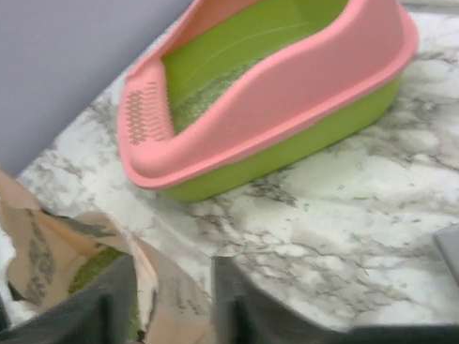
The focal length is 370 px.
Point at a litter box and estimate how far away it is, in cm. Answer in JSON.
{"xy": [262, 76], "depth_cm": 35.0}
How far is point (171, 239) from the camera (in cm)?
48.1
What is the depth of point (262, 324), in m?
0.08
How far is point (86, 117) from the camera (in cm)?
76.6
